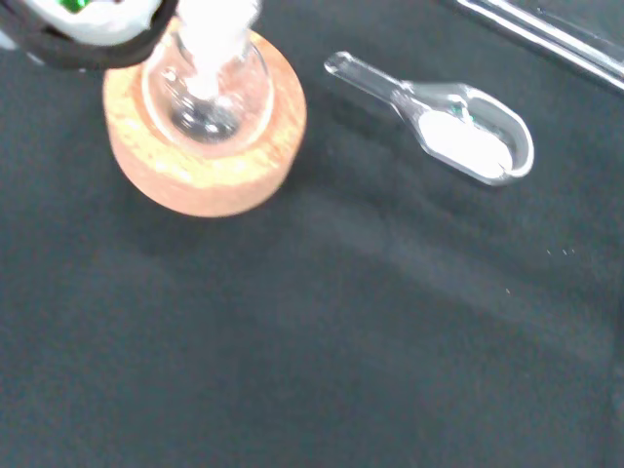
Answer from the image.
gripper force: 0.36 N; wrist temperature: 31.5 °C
Q: Does the spot at pixel column 386, row 333 or the spot at pixel column 132, row 449 sit farther from the camera?
A: The spot at pixel column 386, row 333
Q: Can you see whether the spot at pixel column 47, row 378 or the spot at pixel column 94, row 82 is farther from the camera?
A: The spot at pixel column 94, row 82
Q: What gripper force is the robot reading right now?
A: 0.36 N
Q: What's the camera's distance to the flask at pixel column 205, row 93?
A: About 226 mm
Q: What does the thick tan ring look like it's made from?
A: It seems to be made of cork.
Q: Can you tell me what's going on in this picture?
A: A round glass vessel sits in a cork-like ring on a dark surface, with a clear scoop holding something white nearby and part of a gripper at the top left edge.
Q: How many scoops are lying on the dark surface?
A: Just one.
Q: Check whether the spot at pixel column 477, row 291 lies at a greater depth than the spot at pixel column 137, row 314.
A: Yes
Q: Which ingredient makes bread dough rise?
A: Yeast.
